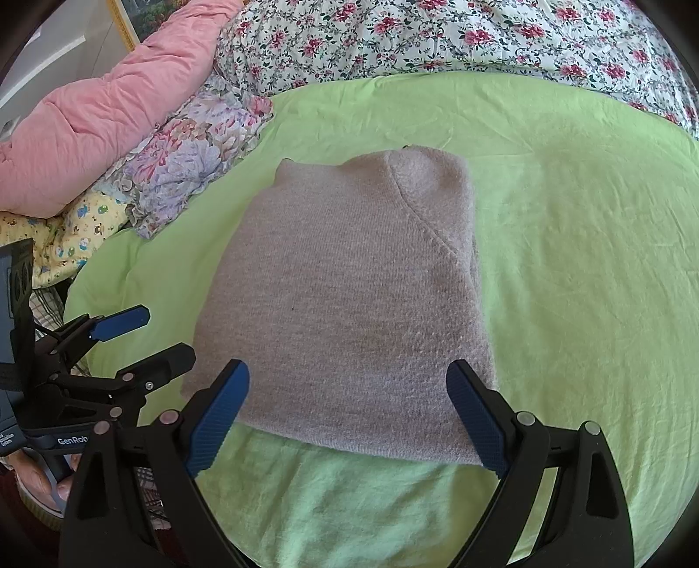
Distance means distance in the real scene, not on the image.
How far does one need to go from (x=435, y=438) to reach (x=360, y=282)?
4.44 inches

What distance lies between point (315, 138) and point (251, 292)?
42.6cm

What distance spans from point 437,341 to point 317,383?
7.5 centimetres

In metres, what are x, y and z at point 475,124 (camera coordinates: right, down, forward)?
(0.214, -0.275, 0.344)

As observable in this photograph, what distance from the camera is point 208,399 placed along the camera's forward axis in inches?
3.08

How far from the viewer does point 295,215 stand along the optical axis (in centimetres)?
23.1

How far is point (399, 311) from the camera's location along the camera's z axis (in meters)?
0.17

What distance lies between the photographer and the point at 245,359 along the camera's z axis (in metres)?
0.17

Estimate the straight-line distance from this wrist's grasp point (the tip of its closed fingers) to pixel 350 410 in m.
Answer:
0.03

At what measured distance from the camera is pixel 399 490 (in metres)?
0.13

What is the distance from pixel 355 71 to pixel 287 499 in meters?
0.69

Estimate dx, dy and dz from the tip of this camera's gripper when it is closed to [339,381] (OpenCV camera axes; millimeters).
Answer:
(-5, 17, 22)

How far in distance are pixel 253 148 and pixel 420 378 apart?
2.106ft

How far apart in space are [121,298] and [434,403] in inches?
19.75

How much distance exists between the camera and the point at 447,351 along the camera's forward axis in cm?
14.5

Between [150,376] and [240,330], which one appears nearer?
[150,376]

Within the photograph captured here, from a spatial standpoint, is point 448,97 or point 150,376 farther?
point 448,97

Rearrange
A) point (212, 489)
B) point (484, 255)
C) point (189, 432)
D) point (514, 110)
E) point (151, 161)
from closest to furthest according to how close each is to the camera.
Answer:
point (189, 432), point (212, 489), point (484, 255), point (514, 110), point (151, 161)

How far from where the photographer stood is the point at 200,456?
61 millimetres

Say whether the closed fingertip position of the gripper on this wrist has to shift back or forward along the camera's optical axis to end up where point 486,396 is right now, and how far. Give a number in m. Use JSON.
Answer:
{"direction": "back", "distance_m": 0.049}

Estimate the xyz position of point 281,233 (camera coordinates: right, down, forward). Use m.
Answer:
(-0.055, -0.049, 0.221)

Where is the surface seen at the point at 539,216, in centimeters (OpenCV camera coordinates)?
(20.8, -8.0, 22.6)

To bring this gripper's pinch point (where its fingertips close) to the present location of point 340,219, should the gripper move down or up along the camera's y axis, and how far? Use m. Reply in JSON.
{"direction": "up", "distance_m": 0.097}

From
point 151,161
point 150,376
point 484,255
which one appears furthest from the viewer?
point 151,161

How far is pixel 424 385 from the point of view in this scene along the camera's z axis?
0.14 meters

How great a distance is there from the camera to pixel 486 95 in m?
0.33
